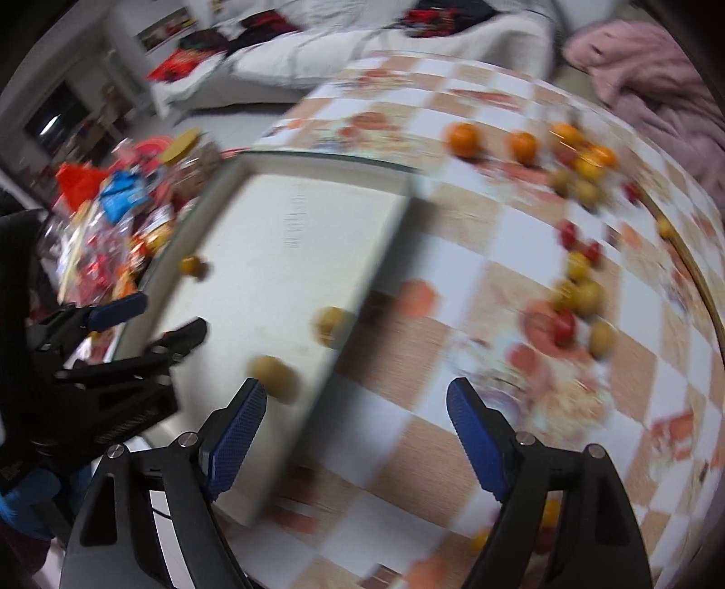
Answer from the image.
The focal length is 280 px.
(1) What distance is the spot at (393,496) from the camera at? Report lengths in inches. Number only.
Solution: 6.0
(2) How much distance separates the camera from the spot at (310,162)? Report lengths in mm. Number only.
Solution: 242
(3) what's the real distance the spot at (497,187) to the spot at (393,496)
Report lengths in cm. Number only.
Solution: 27.0
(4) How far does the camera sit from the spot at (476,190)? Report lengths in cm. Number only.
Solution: 22.2
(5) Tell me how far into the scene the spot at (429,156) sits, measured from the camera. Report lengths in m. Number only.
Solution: 0.248
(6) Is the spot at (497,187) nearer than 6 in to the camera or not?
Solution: nope
